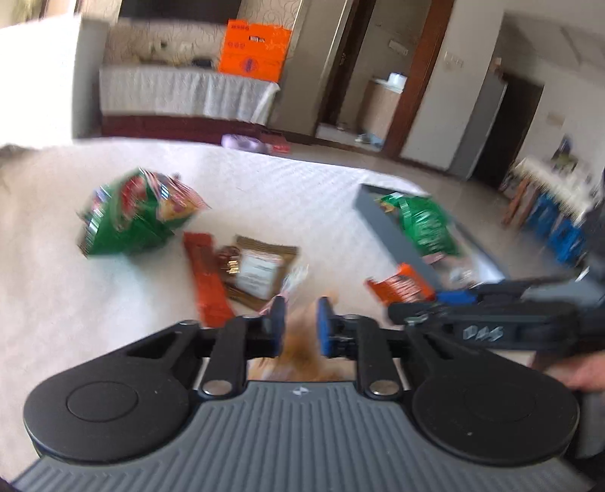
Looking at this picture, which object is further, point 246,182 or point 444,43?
point 444,43

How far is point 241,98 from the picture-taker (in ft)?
5.394

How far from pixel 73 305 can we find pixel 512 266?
2.259m

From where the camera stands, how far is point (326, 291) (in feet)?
0.926

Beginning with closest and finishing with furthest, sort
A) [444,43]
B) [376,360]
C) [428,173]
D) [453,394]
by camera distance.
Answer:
[453,394] < [376,360] < [444,43] < [428,173]

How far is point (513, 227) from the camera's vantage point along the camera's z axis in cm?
242.7

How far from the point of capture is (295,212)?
0.396 m

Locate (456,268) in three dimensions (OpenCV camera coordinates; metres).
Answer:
(0.203, 0.043, 0.330)

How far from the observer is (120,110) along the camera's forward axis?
1466 mm

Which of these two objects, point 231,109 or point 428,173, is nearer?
point 231,109

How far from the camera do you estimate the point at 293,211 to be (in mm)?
397

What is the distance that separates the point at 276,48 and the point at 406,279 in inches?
69.22

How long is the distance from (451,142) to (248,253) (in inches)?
131.85

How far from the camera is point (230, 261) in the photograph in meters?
0.245

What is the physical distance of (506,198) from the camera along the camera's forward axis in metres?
3.437

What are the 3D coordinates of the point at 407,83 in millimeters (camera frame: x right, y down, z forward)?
(1083, -1567, 2462)

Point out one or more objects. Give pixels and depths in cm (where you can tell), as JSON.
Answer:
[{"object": "brown sachet", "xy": [261, 271], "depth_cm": 23.6}, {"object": "tan pastry packet", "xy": [303, 350]}, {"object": "red bar", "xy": [206, 282], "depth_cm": 23.2}]

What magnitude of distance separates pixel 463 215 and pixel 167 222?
7.809 feet
